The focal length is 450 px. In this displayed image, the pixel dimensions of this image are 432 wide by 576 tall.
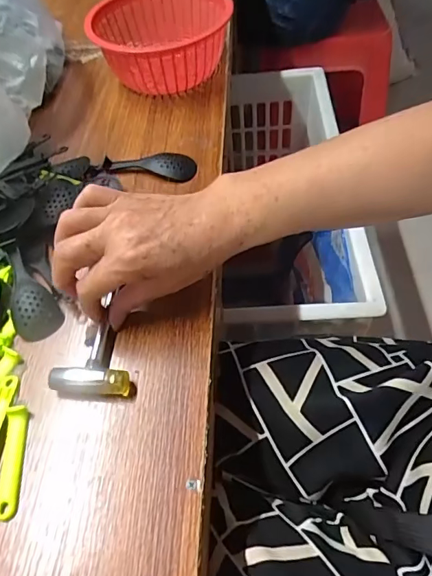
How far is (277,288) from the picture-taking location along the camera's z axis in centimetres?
104.3

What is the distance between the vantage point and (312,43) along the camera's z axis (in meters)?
1.05

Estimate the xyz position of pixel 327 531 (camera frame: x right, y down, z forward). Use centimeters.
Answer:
(9.3, 20.4, 38.5)

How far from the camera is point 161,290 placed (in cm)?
36.5

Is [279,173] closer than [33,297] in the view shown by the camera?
Yes

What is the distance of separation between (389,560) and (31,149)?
21.11 inches

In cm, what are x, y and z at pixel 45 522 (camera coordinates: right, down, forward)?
(-11.5, 15.8, 30.9)

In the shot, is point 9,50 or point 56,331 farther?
point 9,50

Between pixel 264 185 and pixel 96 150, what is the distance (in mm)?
275

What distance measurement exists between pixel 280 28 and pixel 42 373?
37.29 inches

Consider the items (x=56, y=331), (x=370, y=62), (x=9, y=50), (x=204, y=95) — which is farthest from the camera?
(x=370, y=62)

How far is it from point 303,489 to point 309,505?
1.4 centimetres

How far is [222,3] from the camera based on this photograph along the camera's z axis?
1.860ft

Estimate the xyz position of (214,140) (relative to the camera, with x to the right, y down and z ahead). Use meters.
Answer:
(-0.002, -0.172, 0.527)

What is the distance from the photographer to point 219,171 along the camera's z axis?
49.5cm

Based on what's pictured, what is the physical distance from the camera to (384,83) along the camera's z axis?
3.832 ft

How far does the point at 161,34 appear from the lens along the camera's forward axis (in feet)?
2.13

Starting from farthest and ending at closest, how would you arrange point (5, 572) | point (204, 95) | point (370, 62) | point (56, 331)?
point (370, 62)
point (204, 95)
point (56, 331)
point (5, 572)

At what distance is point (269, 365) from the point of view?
0.44 meters

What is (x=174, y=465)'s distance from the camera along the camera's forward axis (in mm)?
323

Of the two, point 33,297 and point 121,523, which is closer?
point 121,523

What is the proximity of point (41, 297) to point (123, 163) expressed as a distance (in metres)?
0.19

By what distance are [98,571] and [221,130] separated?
44.8 centimetres
